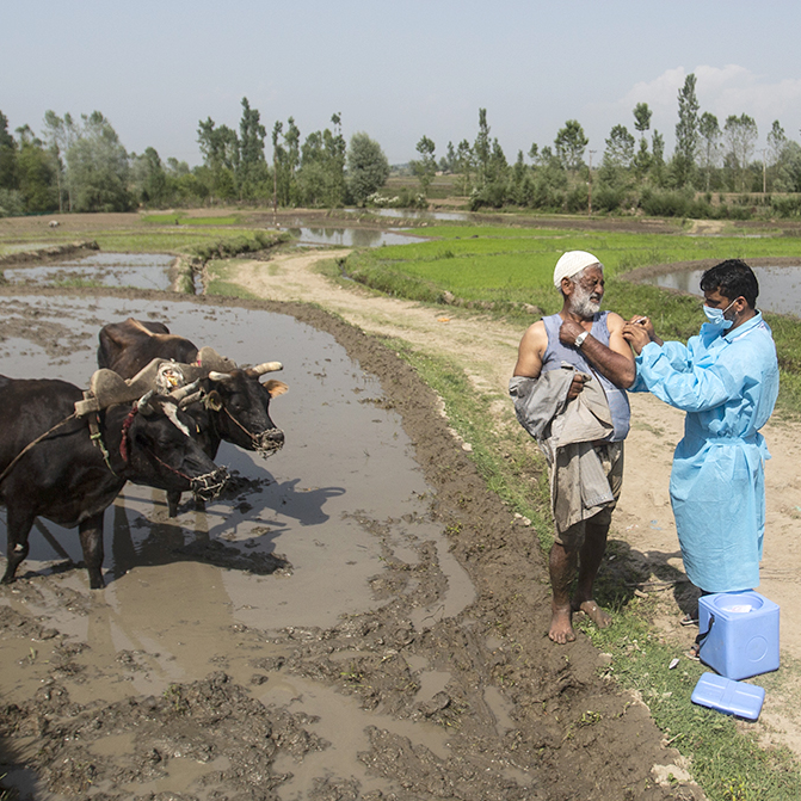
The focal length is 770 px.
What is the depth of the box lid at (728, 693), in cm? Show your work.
Edge pixels: (695, 686), (761, 705)
True span ≈ 32.6 cm
Span in pixels = √((761 - 695)² + (705 - 686)²) = 69 px
Distance = focal length · true span / span in pixels = 770 · 32.6 / 69 = 363.8 cm
